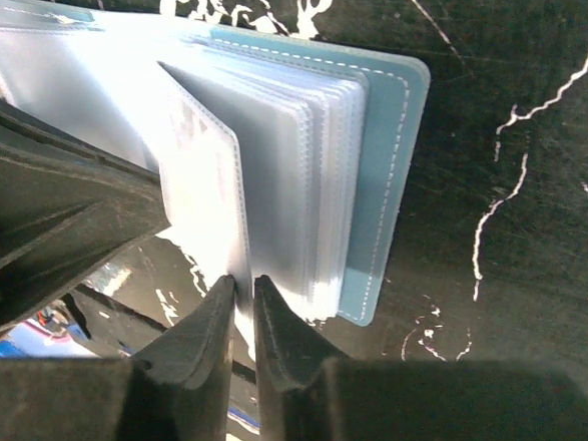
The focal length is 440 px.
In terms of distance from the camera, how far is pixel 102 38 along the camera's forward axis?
0.128 meters

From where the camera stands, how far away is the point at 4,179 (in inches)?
4.59

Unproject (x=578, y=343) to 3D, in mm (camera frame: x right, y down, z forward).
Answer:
(82, 36, 134)

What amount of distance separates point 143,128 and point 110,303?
225mm

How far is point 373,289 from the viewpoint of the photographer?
0.519ft

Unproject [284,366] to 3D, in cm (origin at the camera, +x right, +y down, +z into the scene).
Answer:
(-0.2, 2.4, 7.3)

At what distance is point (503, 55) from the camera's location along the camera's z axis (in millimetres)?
94

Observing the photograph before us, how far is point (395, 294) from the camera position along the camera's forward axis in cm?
15.7

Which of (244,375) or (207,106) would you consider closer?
(207,106)

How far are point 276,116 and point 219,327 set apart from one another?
52 mm

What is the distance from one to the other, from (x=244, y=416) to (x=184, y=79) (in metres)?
0.290

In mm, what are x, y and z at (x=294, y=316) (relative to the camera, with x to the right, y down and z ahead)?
(0, 23, 104)

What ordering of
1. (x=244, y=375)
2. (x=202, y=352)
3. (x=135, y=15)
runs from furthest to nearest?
(x=244, y=375)
(x=135, y=15)
(x=202, y=352)

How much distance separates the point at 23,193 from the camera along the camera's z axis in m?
0.122

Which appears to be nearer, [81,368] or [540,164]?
[81,368]

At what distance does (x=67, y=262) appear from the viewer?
145mm

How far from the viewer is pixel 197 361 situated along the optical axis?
0.074m

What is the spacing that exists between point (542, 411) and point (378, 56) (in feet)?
0.286

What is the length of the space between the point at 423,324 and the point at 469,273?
0.034 meters

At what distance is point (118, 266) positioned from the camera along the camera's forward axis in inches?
10.33

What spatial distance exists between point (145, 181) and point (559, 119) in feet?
0.403

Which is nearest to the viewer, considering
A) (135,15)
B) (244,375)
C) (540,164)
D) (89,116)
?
(540,164)

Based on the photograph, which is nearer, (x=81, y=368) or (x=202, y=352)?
(x=81, y=368)
